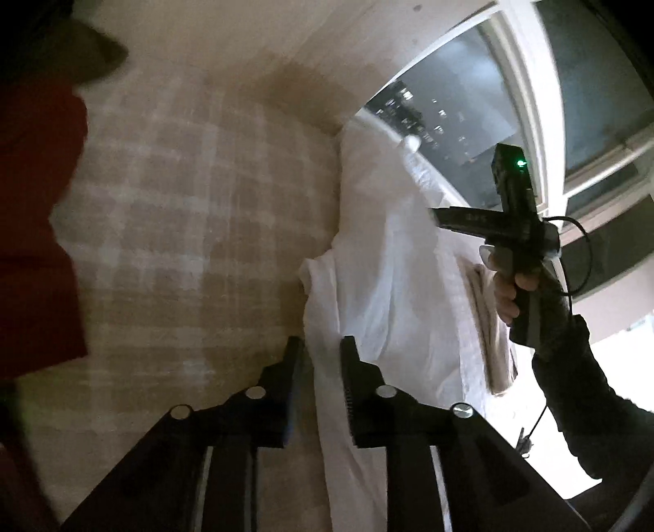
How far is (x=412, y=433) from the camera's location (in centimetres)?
6.2

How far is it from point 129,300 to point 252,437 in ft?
0.302

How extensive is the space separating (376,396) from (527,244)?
180 mm

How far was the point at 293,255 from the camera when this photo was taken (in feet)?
0.594

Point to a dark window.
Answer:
(449, 114)

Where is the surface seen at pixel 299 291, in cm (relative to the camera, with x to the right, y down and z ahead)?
(-1.7, 1.2, 17.2)

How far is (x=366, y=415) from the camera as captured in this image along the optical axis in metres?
0.076

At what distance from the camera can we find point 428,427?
65 millimetres

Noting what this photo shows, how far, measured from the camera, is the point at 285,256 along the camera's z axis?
17.6 cm

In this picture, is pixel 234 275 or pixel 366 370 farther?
pixel 234 275

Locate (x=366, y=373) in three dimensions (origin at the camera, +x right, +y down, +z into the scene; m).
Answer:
(0.017, 0.040, 0.096)

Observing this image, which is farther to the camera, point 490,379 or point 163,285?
point 490,379

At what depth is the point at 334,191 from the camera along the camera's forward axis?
0.243 metres

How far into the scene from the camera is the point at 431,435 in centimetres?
6.3

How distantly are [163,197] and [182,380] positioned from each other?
4.25 inches

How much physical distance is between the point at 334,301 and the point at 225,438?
94mm

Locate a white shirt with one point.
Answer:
(388,286)

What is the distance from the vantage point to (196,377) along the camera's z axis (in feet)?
0.359

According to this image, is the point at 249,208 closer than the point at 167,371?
No

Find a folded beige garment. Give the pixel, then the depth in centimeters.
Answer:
(490, 327), 37.4 centimeters

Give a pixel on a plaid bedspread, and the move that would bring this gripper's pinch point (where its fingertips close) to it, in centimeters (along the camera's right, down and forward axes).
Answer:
[184, 245], offset (-8.1, -5.1, -0.2)
